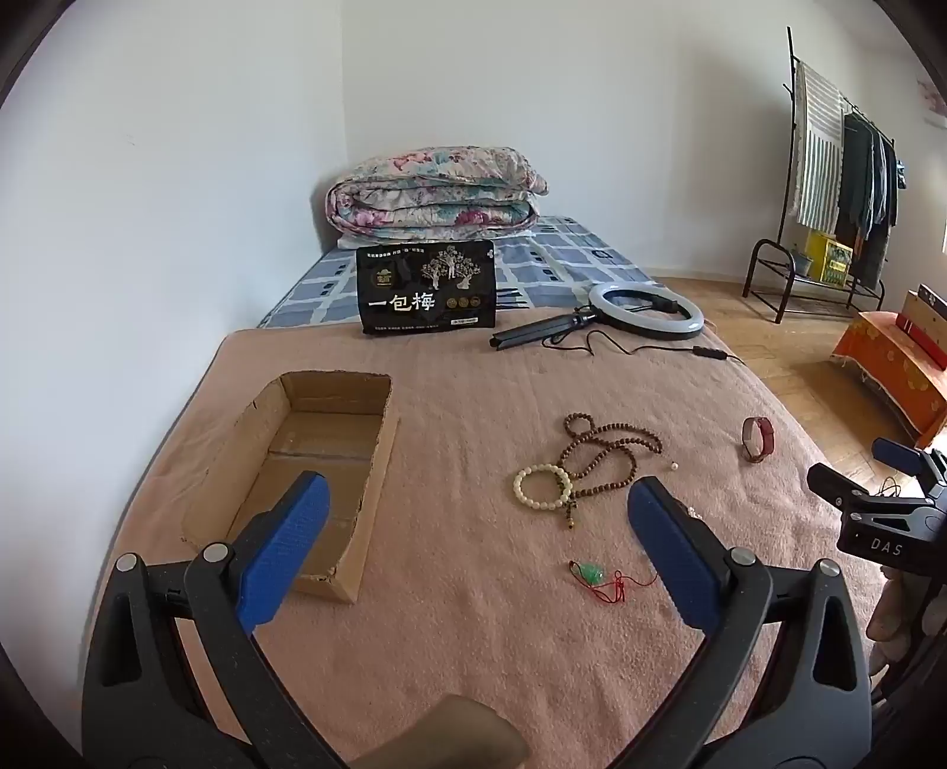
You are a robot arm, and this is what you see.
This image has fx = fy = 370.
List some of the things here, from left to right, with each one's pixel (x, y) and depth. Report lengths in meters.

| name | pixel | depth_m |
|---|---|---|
| cardboard box | [340, 426] | 0.428 |
| black package | [416, 287] | 0.596 |
| folded floral quilt | [463, 193] | 1.100 |
| white ring light | [689, 326] | 0.593 |
| red wristwatch | [757, 437] | 0.388 |

